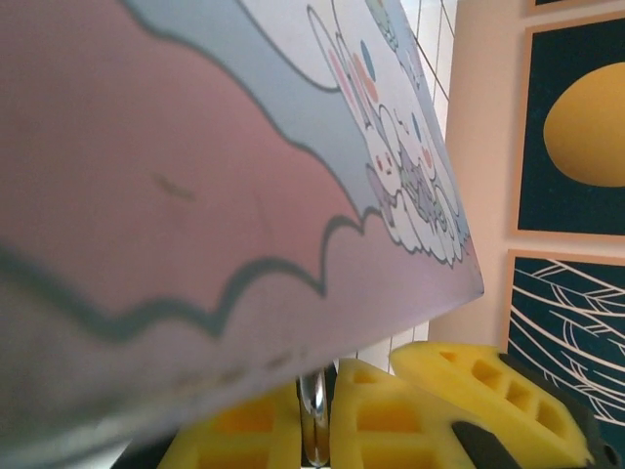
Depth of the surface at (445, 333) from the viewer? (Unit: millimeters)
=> 635 millimeters.
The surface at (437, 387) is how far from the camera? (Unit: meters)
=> 0.132 meters.
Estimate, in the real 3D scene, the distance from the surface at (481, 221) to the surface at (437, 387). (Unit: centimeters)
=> 54.3 centimeters.
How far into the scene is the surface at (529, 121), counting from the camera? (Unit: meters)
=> 0.593 meters.
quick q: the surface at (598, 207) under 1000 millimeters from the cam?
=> Yes.
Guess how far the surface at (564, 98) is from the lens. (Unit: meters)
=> 0.573 meters.
